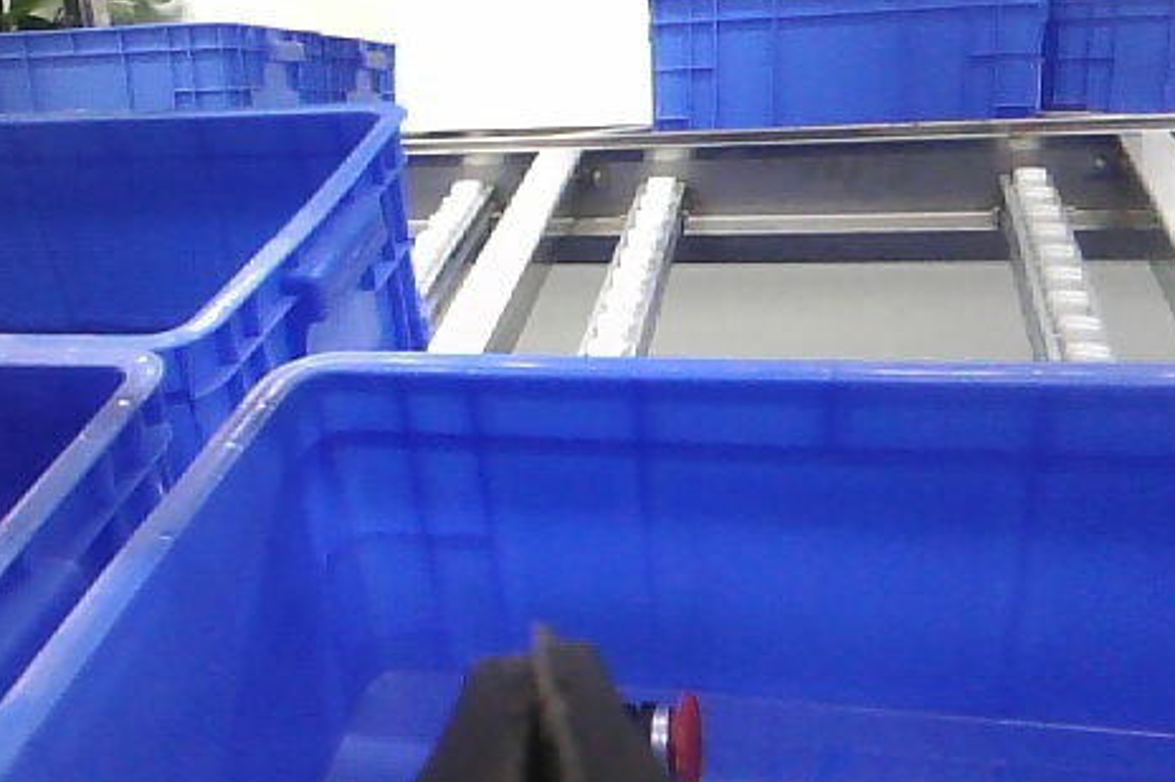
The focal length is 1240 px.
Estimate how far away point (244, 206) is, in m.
0.825
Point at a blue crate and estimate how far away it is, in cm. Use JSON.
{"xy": [892, 51], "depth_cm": 138.4}
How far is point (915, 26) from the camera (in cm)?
137.0
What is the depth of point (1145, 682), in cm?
47.9
